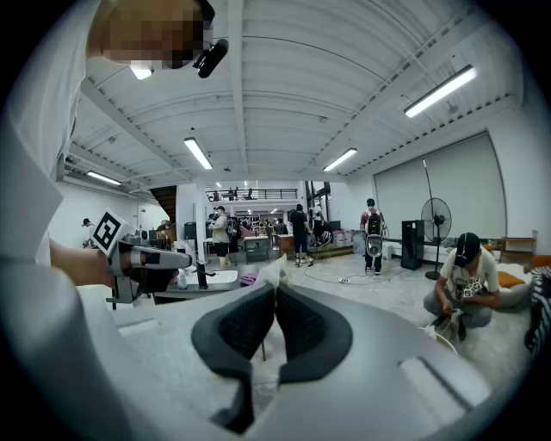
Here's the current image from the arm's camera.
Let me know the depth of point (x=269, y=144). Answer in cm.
266.4 cm.
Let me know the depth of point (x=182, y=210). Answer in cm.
392.2 cm.
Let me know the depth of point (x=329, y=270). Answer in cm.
280.2 cm.
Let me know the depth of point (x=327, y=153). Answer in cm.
287.7 cm.
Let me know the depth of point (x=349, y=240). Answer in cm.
447.5 cm.
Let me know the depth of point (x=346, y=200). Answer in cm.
503.7 cm.
